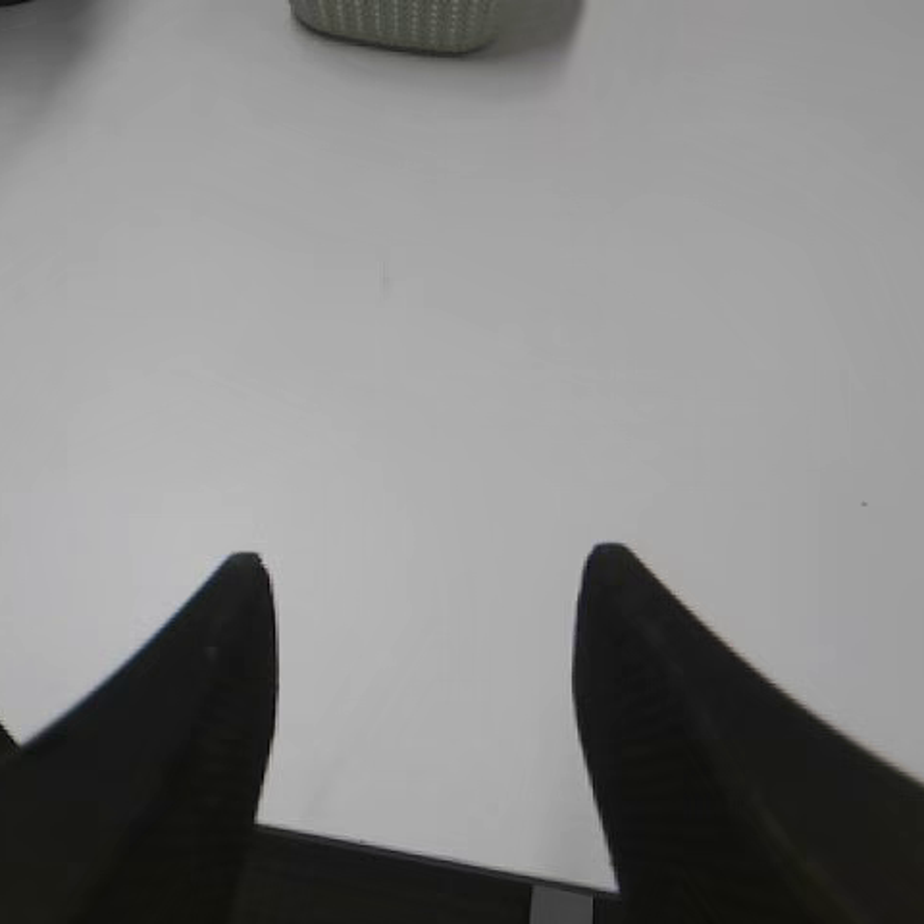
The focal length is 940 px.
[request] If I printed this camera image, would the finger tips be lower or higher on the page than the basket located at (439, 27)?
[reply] In the camera image, the finger tips appear lower than the basket located at (439, 27).
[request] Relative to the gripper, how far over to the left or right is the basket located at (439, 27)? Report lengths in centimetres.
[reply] Roughly 1.3 cm right for the basket.
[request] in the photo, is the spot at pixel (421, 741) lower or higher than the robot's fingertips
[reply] The spot at pixel (421, 741) is lower in the photo.
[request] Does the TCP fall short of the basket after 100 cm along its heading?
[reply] No.
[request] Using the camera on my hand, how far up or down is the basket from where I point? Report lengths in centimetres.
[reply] I'd say 5.8 cm up.
